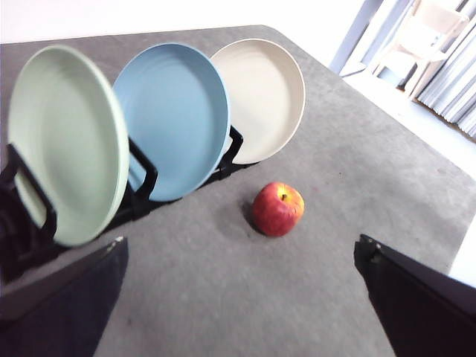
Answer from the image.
(1) The gripper tips — how far from the apple at x=278, y=204 (millimeters)? Leave out the unit.
Solution: 332
